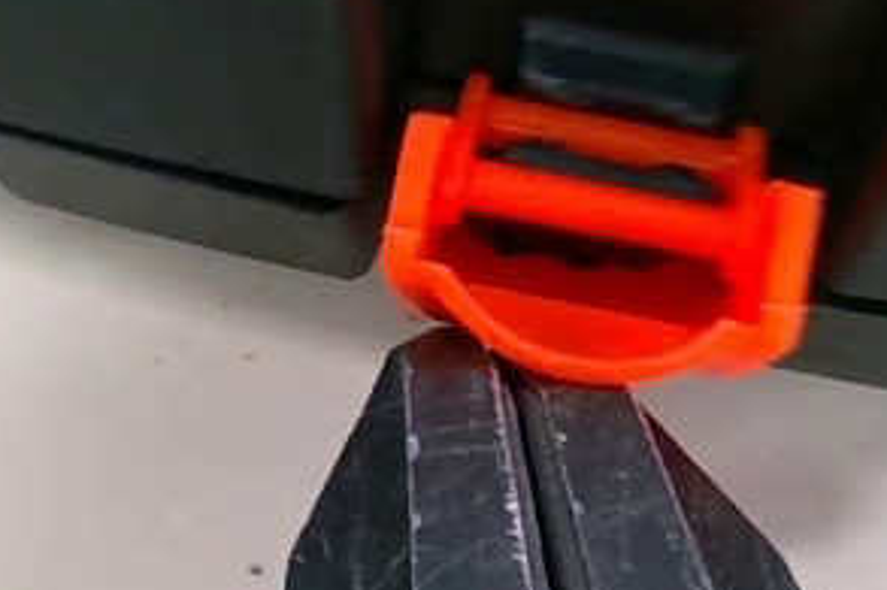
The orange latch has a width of 17 millimetres.
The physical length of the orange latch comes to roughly 27 millimetres.
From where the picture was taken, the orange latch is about 85 millimetres away.
